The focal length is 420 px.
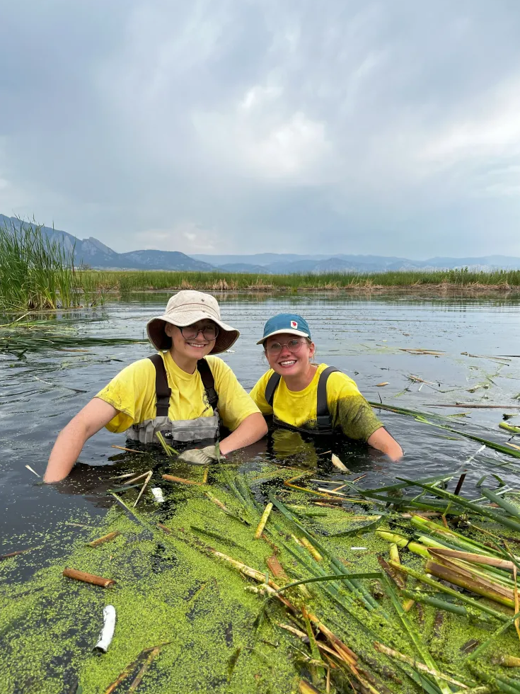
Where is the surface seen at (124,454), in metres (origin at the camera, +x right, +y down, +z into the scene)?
(-1.27, 1.00, 3.94)

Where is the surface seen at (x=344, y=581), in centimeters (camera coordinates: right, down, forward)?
(39, 108, 195)

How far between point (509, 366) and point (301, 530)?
22.2ft

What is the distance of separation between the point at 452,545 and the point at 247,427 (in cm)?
212

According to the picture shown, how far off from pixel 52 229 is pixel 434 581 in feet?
41.7

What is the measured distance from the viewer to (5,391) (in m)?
5.72

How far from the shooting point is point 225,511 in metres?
2.77

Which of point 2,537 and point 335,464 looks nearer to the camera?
point 2,537

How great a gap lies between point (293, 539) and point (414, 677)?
3.13ft

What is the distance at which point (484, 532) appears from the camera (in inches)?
93.9

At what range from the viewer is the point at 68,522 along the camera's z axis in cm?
260

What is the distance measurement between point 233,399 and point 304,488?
123 centimetres

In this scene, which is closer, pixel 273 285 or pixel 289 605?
pixel 289 605

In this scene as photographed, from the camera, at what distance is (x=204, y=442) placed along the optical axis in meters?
4.18

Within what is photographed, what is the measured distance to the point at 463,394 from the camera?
5962mm

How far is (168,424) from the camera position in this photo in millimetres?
3891

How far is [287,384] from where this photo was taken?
4372 mm

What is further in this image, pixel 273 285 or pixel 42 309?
pixel 273 285

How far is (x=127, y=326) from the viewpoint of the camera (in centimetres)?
1133

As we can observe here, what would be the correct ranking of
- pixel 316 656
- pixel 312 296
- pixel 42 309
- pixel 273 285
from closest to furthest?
1. pixel 316 656
2. pixel 42 309
3. pixel 312 296
4. pixel 273 285

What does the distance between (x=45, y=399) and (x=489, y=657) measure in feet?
17.7

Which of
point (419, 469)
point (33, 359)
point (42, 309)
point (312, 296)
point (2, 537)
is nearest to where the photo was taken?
point (2, 537)

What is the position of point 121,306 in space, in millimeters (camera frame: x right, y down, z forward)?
(-5724, -1669, 17504)
